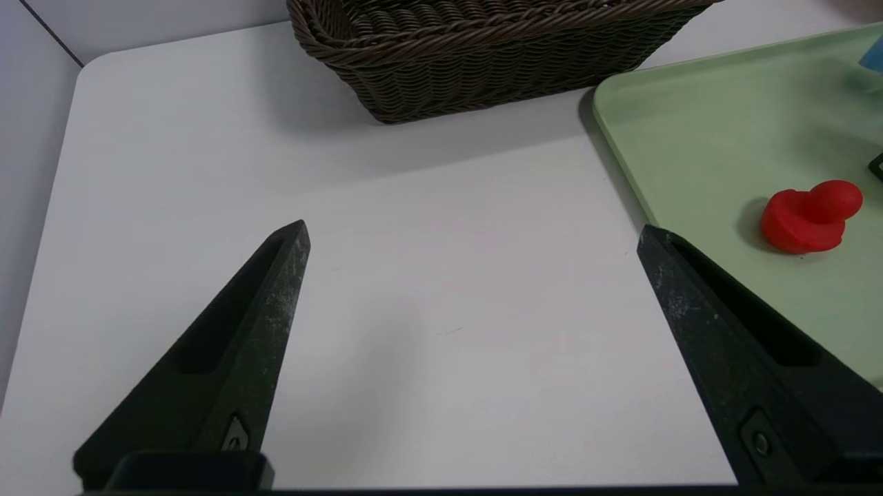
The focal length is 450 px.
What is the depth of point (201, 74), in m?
0.400
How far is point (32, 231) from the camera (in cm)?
32.8
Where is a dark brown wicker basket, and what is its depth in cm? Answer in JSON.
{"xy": [433, 57], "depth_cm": 27.6}
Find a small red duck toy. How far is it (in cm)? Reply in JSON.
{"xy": [804, 214], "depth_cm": 27.7}
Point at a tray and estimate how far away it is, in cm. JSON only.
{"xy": [737, 126], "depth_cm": 34.3}
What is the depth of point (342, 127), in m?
0.362
